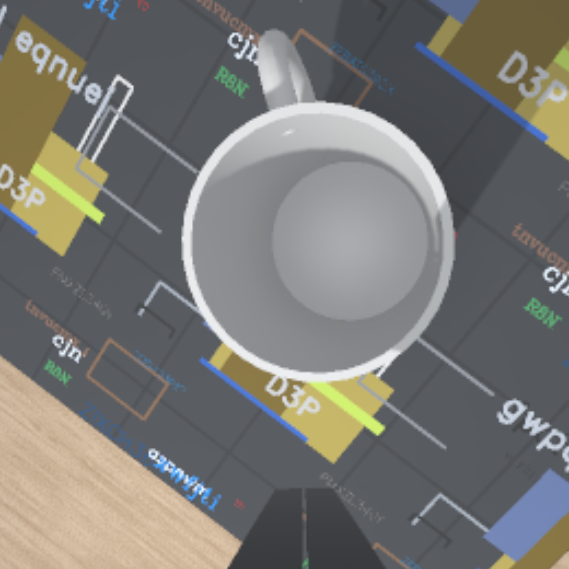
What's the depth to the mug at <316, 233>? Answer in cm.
Roughly 25.9 centimetres
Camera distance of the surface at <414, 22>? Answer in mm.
Roughly 244 millimetres
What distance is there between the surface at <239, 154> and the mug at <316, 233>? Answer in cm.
Roughly 9.7 centimetres
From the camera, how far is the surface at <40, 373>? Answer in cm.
Roughly 30.8 centimetres
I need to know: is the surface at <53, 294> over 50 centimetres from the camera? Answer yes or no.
No
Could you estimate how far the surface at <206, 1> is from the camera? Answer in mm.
Roughly 265 millimetres
